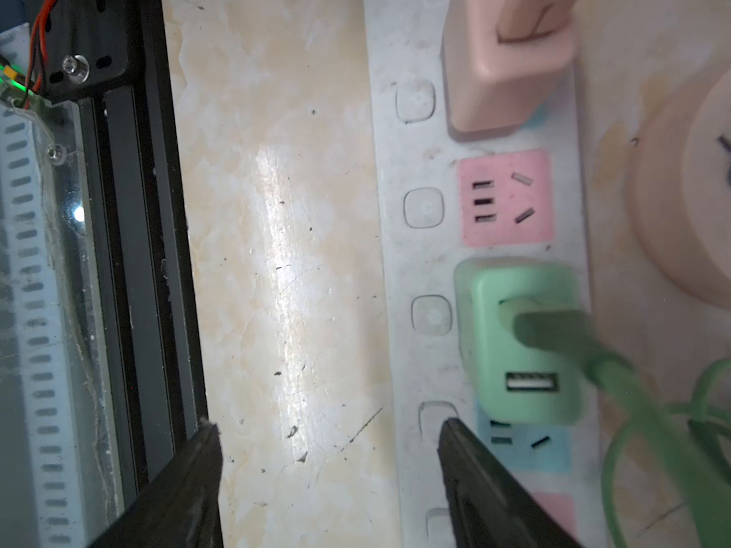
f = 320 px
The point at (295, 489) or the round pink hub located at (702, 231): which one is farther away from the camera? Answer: the point at (295, 489)
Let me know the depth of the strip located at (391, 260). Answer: 14.0 cm
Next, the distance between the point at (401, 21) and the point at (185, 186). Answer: 14.0 cm
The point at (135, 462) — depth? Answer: 18.9 cm
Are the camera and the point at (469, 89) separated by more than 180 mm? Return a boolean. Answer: false
